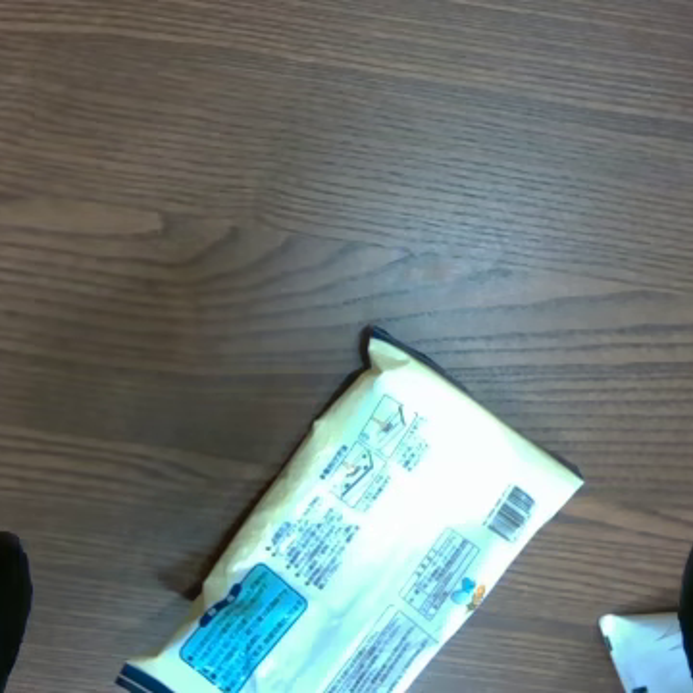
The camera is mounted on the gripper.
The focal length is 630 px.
Q: Does the snack packet at [409, 501] lie left or right of the jaws?
A: right
Q: Do I correct left or right to get aligned with the barcode at [511, 516]?
A: right
